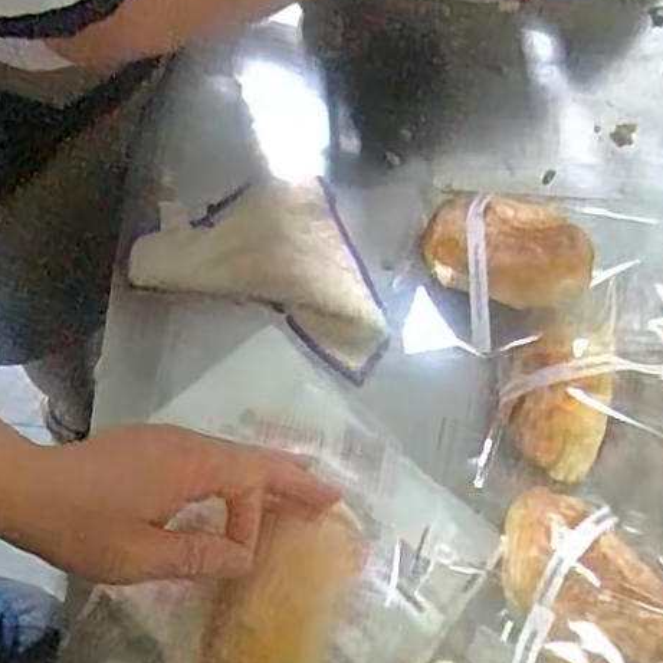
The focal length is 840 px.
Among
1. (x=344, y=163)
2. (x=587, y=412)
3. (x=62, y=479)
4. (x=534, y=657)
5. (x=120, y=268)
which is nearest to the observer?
(x=62, y=479)

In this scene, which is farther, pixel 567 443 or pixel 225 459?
pixel 567 443

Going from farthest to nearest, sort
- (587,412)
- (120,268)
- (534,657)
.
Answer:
1. (120,268)
2. (587,412)
3. (534,657)

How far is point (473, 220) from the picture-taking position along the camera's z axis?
1.950 ft

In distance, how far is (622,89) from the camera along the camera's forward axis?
29.33 inches

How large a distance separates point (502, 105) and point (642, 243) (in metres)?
0.164

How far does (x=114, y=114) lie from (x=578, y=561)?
0.409m

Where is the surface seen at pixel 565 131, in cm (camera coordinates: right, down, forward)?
(19.7, -17.0, 71.6)

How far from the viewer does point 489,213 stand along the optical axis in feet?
1.944

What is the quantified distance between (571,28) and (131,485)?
602mm

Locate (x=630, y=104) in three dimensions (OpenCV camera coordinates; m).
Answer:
(0.260, -0.199, 0.742)

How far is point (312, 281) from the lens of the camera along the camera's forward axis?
0.596m

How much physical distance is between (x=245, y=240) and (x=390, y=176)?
0.673ft

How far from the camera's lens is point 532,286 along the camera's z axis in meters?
0.585

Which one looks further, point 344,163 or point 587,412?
point 344,163

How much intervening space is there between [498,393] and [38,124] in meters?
0.365

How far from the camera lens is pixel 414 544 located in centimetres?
52.3

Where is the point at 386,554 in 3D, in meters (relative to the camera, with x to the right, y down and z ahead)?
(0.031, 0.132, 0.515)

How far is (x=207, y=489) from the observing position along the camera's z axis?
14.45 inches

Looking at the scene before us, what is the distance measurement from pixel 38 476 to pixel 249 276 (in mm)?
269

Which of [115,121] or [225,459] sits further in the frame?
[115,121]

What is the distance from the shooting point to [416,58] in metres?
0.739

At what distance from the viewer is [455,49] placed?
2.427ft
